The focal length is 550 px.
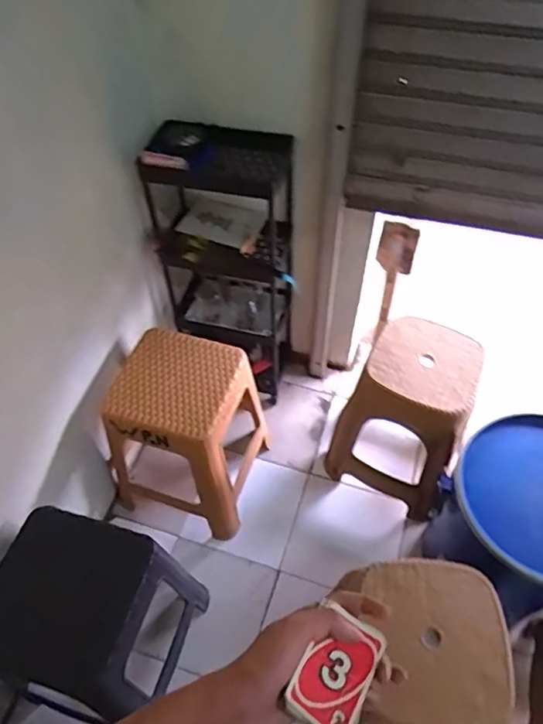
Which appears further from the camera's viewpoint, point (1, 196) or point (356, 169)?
point (356, 169)

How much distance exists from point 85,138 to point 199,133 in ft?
0.997

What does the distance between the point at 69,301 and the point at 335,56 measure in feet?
2.480

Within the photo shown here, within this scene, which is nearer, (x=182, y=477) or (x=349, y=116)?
(x=349, y=116)

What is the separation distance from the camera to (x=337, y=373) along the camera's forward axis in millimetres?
1840

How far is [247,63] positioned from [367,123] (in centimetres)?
39.0

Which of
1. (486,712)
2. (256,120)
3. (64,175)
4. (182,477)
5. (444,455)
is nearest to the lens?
(486,712)

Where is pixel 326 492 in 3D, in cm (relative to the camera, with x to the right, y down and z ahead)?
(15.9, 37.5, 157.5)

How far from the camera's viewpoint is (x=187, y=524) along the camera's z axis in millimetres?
1502

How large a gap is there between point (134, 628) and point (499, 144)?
3.847ft

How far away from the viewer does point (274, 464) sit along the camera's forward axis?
5.454 feet

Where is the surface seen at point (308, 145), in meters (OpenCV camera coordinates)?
(0.084, -0.497, 1.257)

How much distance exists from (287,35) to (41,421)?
1096 mm

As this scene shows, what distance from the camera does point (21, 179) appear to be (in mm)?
939

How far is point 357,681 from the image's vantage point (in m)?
0.425

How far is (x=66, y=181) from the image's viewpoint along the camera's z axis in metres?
1.062

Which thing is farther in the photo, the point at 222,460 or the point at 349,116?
the point at 222,460

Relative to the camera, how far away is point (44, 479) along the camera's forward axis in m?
1.214

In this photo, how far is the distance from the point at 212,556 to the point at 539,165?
4.053 ft

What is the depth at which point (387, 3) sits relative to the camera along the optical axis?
0.941m

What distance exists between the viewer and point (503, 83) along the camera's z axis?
3.346 feet

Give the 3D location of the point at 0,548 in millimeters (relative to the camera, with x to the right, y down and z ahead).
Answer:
(-540, 370, 1089)

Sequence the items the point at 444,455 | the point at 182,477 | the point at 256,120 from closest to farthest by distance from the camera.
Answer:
the point at 444,455 → the point at 256,120 → the point at 182,477
